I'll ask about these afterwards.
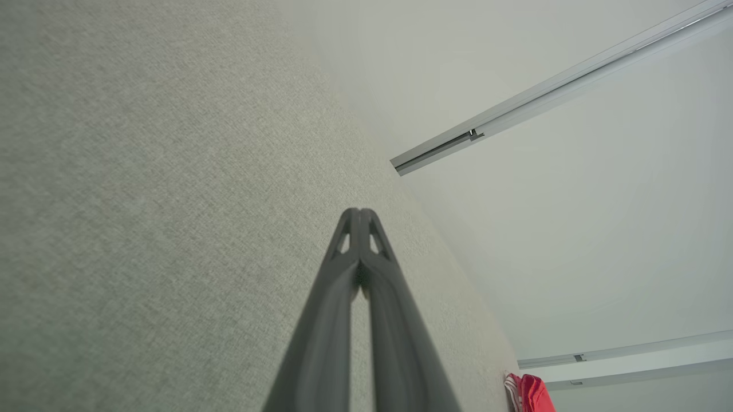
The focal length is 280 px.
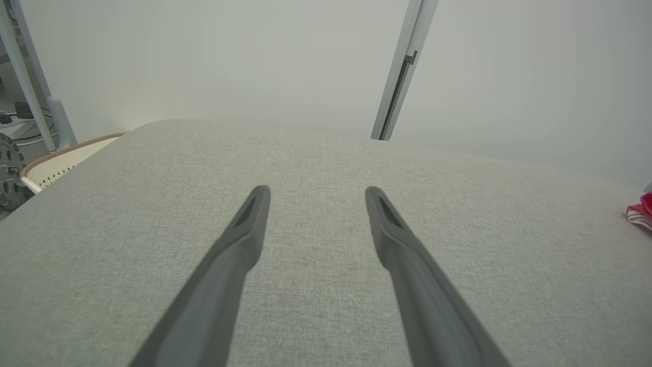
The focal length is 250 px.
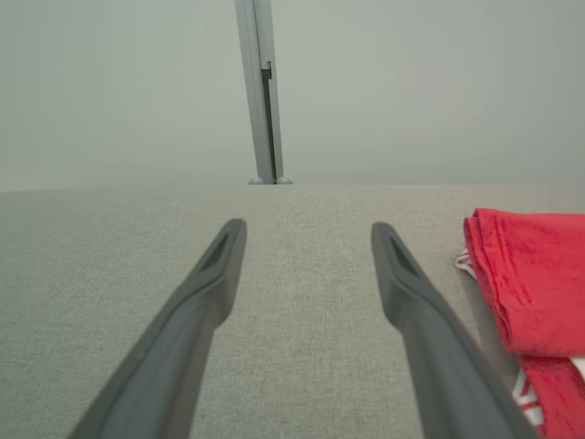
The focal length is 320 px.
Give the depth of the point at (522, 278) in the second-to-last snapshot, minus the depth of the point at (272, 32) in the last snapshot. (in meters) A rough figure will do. -0.38m
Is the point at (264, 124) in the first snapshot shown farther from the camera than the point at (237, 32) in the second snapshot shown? no
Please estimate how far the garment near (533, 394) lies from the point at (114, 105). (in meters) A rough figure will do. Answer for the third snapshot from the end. 0.65m
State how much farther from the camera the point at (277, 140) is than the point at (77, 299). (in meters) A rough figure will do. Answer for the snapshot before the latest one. 0.25m
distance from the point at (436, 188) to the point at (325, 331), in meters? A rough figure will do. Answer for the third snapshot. 0.30m
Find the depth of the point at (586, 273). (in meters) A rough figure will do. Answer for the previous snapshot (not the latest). 0.25m
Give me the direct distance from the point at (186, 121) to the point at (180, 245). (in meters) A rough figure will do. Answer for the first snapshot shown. 0.09m
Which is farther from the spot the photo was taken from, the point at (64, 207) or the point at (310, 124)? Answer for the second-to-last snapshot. the point at (310, 124)
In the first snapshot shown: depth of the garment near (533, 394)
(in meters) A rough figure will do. 0.46m
